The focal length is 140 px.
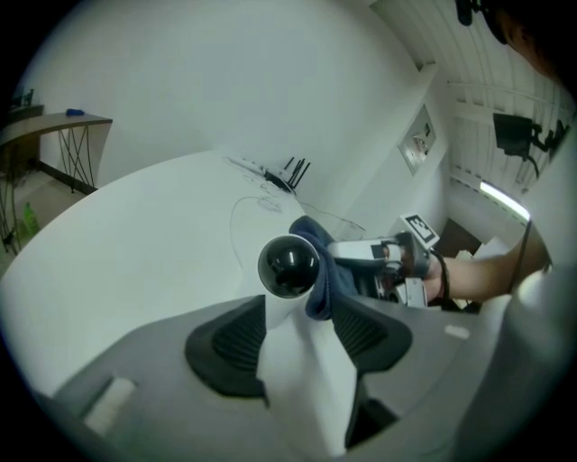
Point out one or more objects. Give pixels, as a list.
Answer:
- cloth (323, 276)

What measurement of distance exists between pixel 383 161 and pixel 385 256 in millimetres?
1096

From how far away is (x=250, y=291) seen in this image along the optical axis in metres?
0.136

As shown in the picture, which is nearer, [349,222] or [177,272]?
[177,272]

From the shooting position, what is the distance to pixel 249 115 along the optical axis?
2.210 feet

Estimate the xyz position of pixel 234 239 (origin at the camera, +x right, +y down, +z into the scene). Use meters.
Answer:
(-0.113, 0.020, 0.250)

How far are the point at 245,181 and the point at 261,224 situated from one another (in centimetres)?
30.3

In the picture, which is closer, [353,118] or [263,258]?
[263,258]

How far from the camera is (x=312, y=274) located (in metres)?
0.122

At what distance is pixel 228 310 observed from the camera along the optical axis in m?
0.063

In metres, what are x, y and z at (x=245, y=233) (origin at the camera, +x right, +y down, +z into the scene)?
(-0.103, 0.009, 0.283)

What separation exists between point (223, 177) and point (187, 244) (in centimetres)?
37.4

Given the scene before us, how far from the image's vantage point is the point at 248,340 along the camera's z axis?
68mm

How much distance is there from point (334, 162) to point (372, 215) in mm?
613

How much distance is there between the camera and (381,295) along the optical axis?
6.67 inches

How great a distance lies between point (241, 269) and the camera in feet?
0.666

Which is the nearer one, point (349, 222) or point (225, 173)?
point (225, 173)

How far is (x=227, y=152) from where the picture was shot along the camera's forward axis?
77.3 centimetres
